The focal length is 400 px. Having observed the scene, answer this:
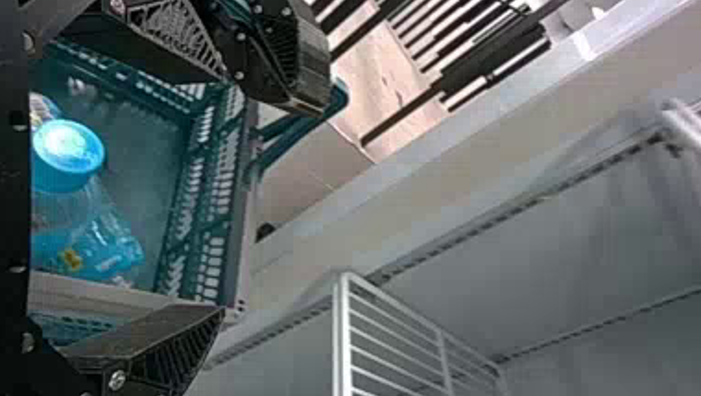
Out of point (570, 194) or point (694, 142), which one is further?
point (570, 194)

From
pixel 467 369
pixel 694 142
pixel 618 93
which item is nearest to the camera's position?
pixel 694 142

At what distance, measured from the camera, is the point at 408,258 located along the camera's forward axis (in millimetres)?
385

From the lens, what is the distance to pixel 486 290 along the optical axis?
427 millimetres

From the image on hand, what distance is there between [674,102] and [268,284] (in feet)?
1.20

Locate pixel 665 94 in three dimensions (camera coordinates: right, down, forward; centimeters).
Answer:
(21.9, -7.2, 26.6)

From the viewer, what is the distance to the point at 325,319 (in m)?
0.46

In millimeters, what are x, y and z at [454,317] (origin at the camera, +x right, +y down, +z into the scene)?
(122, 140, 466)

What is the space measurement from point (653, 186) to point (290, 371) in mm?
470

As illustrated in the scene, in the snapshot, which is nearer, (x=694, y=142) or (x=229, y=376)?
(x=694, y=142)

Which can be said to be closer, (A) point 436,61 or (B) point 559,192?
(B) point 559,192

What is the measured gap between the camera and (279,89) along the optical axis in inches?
8.71

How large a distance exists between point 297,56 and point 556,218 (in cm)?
26.9

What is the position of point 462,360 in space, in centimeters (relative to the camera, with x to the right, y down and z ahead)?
(13.7, 19.9, 48.9)

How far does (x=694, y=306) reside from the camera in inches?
17.59

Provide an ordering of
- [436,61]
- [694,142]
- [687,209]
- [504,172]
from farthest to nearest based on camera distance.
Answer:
[436,61] → [687,209] → [504,172] → [694,142]

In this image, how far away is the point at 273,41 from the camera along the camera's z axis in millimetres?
223

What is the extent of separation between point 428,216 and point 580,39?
6.84 inches

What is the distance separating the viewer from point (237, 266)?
0.926 feet

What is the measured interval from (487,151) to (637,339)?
36.0 centimetres

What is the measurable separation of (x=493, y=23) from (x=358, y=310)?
10.981ft

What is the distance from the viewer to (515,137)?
291mm

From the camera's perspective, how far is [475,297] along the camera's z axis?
1.436ft
